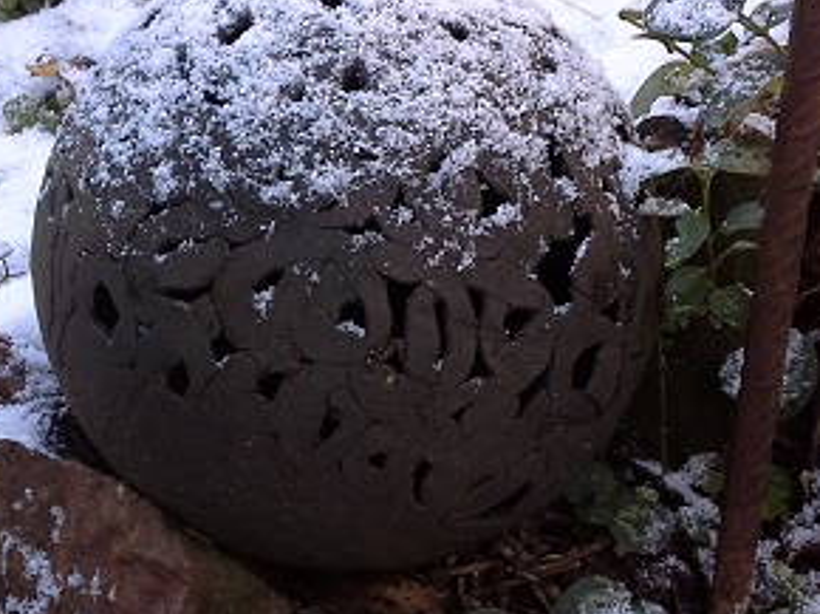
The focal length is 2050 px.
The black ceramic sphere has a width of 9.4 inches.
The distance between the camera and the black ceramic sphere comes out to 29.9 inches.
